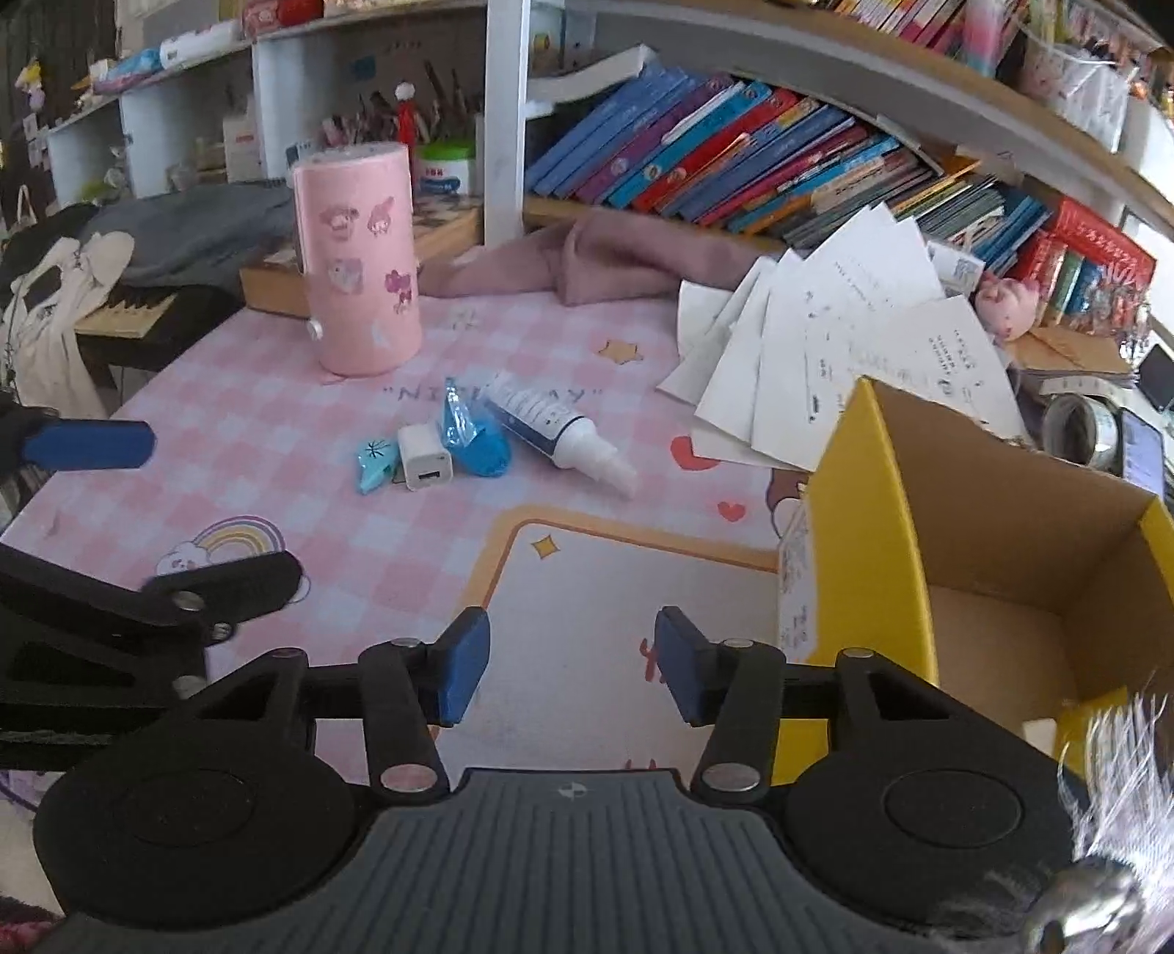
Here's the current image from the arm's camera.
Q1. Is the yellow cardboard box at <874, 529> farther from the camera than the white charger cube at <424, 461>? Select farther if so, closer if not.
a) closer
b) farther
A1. a) closer

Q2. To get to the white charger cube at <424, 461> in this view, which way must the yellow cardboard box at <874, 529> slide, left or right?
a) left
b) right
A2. a) left

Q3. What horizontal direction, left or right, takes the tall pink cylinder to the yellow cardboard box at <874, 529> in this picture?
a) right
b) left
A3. a) right

